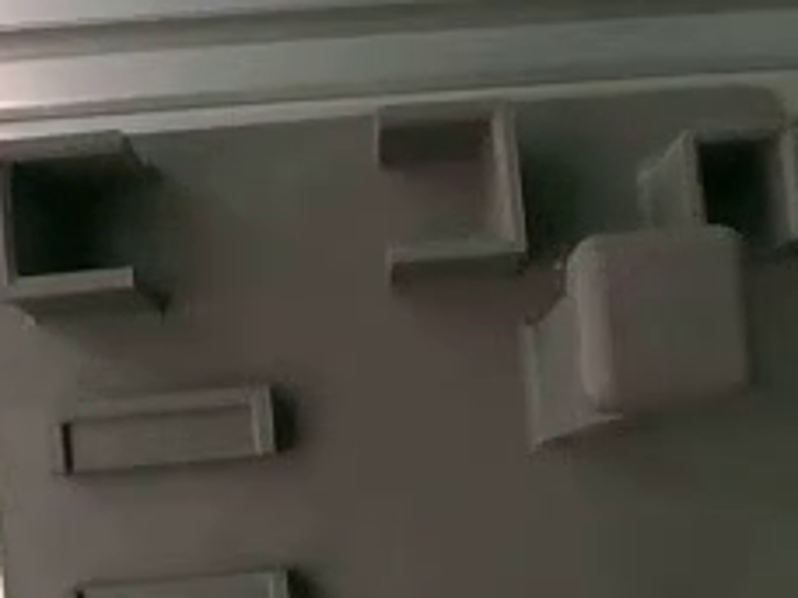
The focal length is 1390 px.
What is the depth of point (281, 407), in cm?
36.4
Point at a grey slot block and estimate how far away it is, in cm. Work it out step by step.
Pixel: (176, 428)
Edge pixels: (58, 440), (274, 421)
Size in pixels = sqrt((274 - 58)^2 + (440 - 421)^2) = 217 px
Real size ≈ 5.5 cm
Distance = focal length * real size / size in pixels = 1390 * 5.5 / 217 = 35.2 cm
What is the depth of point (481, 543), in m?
0.364
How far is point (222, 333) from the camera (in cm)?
36.4
